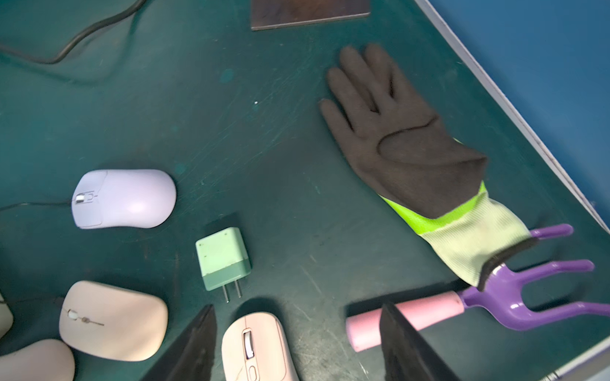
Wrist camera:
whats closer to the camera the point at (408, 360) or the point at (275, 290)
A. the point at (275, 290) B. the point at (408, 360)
B. the point at (408, 360)

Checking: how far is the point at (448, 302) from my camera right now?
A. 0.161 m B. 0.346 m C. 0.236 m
C. 0.236 m

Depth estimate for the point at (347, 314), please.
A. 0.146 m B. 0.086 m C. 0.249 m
C. 0.249 m

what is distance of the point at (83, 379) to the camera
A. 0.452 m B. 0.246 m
B. 0.246 m

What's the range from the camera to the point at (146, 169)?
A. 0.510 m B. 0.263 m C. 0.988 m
B. 0.263 m

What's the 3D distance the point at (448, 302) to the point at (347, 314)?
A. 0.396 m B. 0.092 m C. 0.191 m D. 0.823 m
B. 0.092 m

